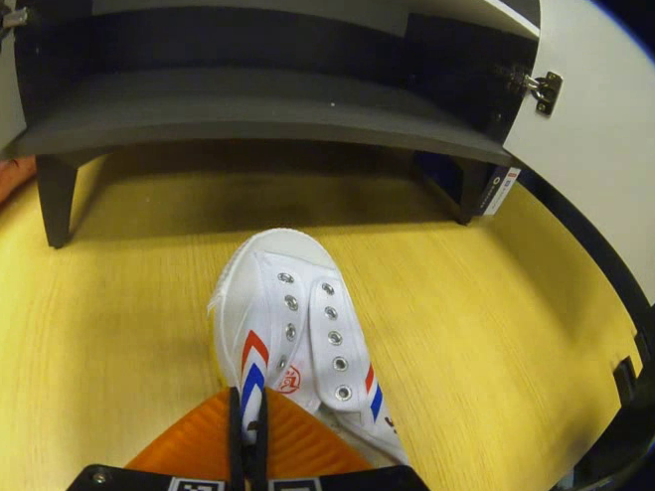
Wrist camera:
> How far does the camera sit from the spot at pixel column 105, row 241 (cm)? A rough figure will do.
23 centimeters
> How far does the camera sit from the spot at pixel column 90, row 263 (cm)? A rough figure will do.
20 centimeters
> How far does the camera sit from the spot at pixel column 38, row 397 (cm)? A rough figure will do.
11 centimeters
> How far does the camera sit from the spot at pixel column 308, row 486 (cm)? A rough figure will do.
6 centimeters
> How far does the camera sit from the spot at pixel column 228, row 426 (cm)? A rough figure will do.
10 centimeters
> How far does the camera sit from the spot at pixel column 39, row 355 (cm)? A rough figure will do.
13 centimeters
